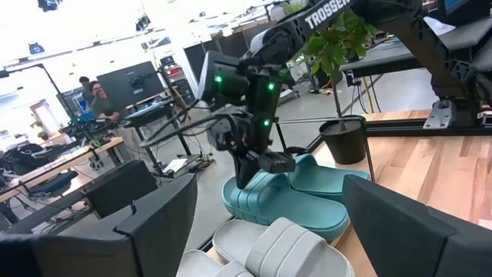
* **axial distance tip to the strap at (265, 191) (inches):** 12
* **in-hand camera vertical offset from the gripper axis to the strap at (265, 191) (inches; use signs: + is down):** 8
